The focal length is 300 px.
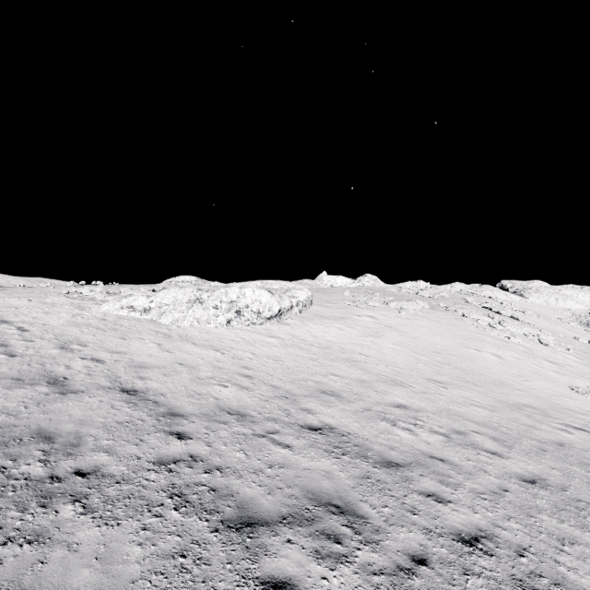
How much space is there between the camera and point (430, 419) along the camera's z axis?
10.6 meters

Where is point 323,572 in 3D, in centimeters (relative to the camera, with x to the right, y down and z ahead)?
(39, 386, 411)

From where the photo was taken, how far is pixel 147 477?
5406 mm

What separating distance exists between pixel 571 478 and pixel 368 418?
573 cm

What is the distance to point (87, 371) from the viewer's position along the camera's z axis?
10117 mm

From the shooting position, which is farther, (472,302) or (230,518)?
(472,302)

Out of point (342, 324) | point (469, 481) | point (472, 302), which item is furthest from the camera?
point (472, 302)

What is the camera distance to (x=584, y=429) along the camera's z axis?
12320 mm

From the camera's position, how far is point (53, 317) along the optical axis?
1662 cm

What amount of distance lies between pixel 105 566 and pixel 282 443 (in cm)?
426

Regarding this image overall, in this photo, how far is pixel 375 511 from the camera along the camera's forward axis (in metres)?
5.55

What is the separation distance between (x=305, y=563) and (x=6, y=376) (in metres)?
10.1

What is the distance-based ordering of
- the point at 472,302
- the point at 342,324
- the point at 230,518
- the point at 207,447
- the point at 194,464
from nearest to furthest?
the point at 230,518, the point at 194,464, the point at 207,447, the point at 342,324, the point at 472,302

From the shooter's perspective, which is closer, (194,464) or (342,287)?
(194,464)

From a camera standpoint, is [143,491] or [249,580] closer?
[249,580]

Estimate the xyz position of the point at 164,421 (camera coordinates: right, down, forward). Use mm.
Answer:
(-3330, 3236, 7531)

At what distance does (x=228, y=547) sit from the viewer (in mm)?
4238

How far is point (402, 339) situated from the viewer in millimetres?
20594

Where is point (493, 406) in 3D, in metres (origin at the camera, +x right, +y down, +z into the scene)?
(8.75, 4.89, 12.99)

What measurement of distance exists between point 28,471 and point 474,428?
12.4 meters

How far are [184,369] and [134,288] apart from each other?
56.6ft

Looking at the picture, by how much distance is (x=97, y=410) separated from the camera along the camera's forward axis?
7.59m

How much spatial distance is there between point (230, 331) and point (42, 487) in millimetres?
13231
